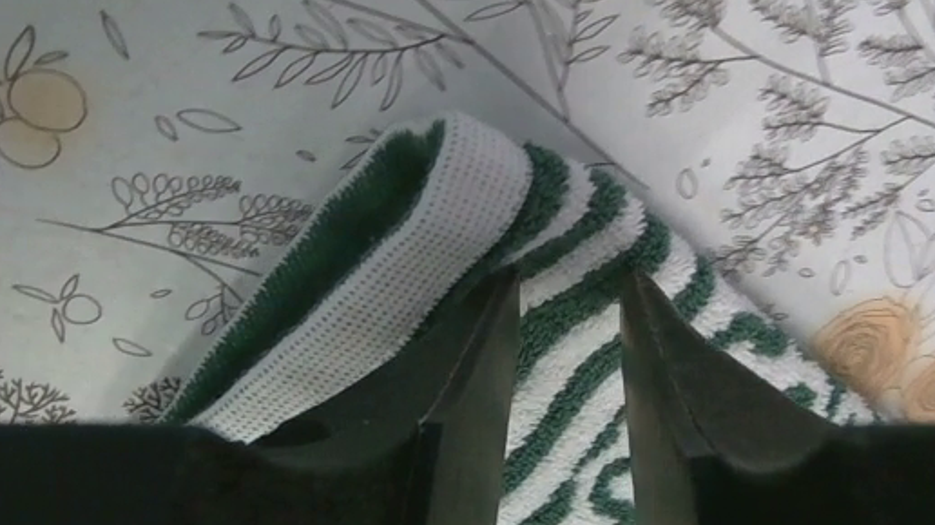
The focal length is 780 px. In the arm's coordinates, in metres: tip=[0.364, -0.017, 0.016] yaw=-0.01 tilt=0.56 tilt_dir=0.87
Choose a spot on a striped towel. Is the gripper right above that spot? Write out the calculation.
Striped towel: pixel (457, 205)
Spot straight below the gripper: (560, 276)
Gap right in the picture ~ -0.021 m
Gap up in the picture ~ 0.024 m
Picture right, in the arm's axes = (cos(yaw), sin(yaw)) = (cos(-0.01), sin(-0.01)) = (1.000, -0.010)
Picture up, in the arm's axes = (-sin(yaw), cos(yaw)) = (0.010, 1.000)
Move = gap right * picture right + gap up * picture up = -0.021 * (1.000, -0.010) + 0.024 * (0.010, 1.000) = (-0.021, 0.024) m
Goal = tip + move = (0.364, -0.017) + (-0.021, 0.024) = (0.343, 0.007) m
Length of the move = sqrt((-0.021)**2 + 0.024**2) = 0.032 m
Lined up (within 0.02 m)? 0.032 >= 0.02, so no
